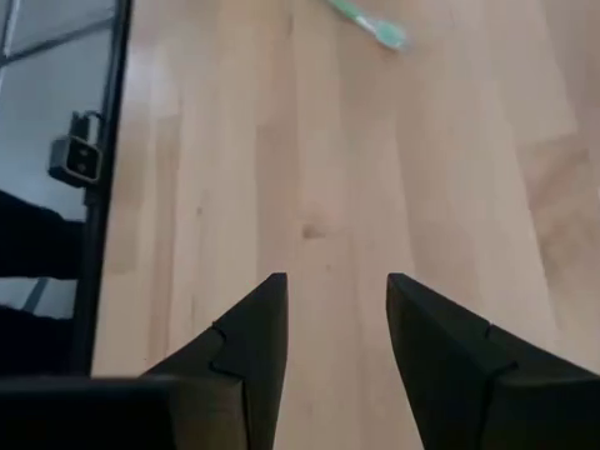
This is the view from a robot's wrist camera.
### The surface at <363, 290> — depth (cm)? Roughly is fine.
34

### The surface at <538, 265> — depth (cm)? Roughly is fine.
30

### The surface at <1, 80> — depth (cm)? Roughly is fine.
212

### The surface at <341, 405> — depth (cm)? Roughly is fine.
32

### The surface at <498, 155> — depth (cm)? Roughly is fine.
33

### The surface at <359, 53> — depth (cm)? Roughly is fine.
41

